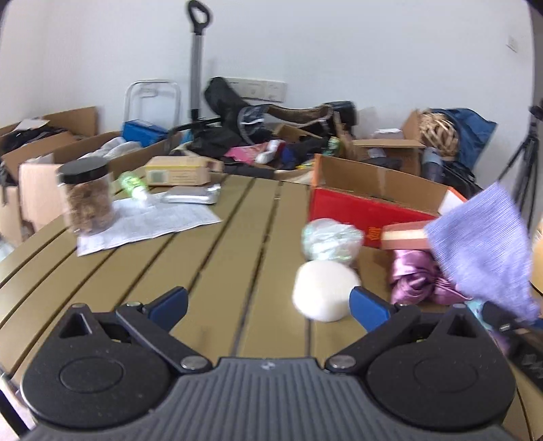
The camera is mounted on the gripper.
range to the point at x=295, y=257:
315 millimetres
range to the point at x=98, y=86:
987 millimetres
range to the point at x=75, y=343:
54 millimetres
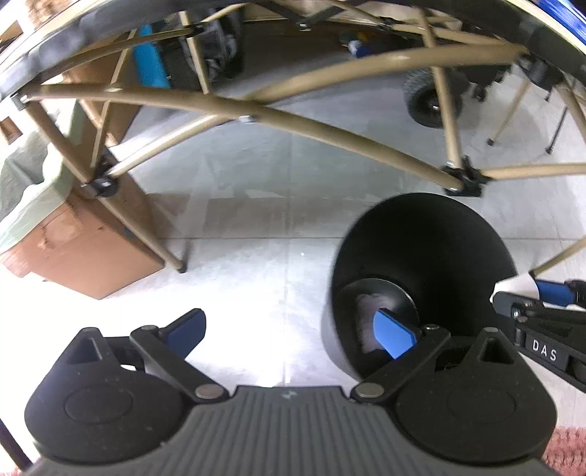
range to the point at x=455, y=188:
225 millimetres
range to the point at x=305, y=378:
454 millimetres
range to the point at x=277, y=138:
669 millimetres
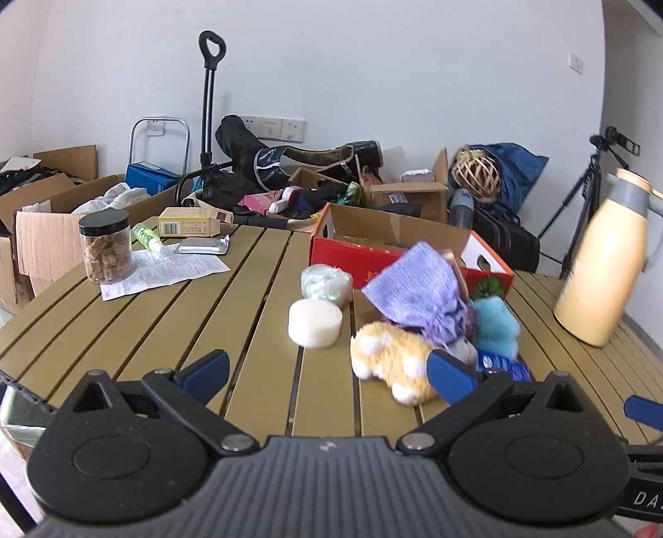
range to the point at x=437, y=347:
274 millimetres
range to the point at x=337, y=394:
288 millimetres
range to the point at x=367, y=161:
987 millimetres
